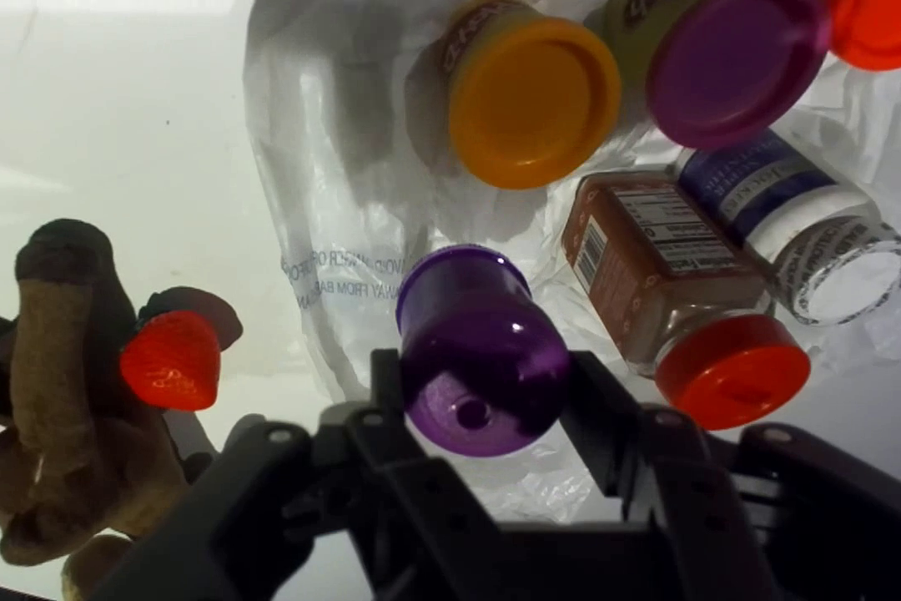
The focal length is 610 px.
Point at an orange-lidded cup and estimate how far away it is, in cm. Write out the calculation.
Location: (536, 104)
Edges: (472, 47), (589, 156)
Apparent span = sqrt((589 - 472)^2 + (156 - 47)^2) = 160 px
Physical span: about 5.0 cm
Distance from the camera = focal length * physical span / apparent span = 610 * 5.0 / 160 = 19.1 cm
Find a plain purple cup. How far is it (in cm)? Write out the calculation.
Location: (475, 322)
Edges: (401, 358), (564, 342)
Apparent span = sqrt((564 - 401)^2 + (358 - 342)^2) = 164 px
Physical span: about 4.2 cm
Distance from the camera = focal length * physical span / apparent span = 610 * 4.2 / 164 = 15.6 cm
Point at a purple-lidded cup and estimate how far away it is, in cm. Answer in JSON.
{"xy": [738, 71], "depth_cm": 18.2}
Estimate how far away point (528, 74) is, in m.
0.174
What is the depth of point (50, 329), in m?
0.236
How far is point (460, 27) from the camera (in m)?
0.196
